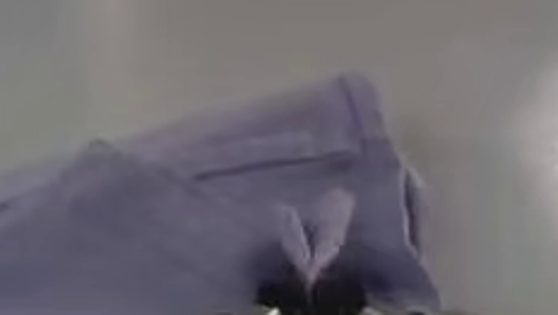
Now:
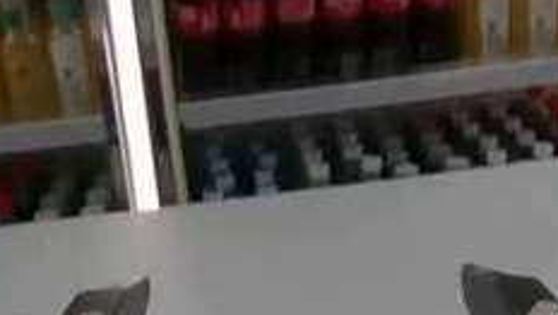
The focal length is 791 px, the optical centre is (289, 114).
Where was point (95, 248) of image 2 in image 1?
out of view
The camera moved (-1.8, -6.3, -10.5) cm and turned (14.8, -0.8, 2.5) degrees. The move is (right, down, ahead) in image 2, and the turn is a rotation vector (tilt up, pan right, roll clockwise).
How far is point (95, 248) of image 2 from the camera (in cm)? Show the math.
In image 1: out of view, so can't triangulate
Estimated depth ≈ 57.7 cm
